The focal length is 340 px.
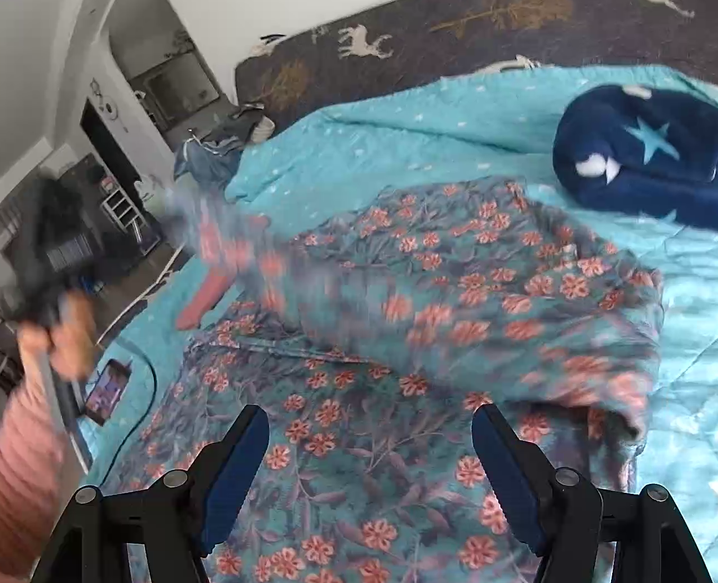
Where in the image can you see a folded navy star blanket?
(652, 163)

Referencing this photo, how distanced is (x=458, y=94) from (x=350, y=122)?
33.7 cm

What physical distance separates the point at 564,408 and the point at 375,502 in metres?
0.12

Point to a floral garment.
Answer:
(425, 329)

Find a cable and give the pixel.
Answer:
[155,384]

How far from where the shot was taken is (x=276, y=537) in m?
0.16

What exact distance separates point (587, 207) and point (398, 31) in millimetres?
1005

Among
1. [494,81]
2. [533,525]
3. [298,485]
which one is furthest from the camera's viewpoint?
[494,81]

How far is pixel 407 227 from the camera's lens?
36.0cm

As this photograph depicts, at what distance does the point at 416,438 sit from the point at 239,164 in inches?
49.15

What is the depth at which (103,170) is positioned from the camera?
297.6 cm

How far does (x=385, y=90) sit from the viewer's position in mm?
910

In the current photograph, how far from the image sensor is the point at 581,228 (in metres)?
0.24

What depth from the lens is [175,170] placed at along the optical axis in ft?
4.21

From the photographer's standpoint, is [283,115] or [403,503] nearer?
[403,503]

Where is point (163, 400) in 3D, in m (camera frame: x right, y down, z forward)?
(-0.225, 0.118, 0.331)

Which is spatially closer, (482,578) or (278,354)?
(482,578)

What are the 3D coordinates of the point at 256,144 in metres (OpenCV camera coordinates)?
(-0.384, -0.558, 1.168)

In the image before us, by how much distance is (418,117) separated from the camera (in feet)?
2.35

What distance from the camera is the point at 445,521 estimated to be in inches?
5.42
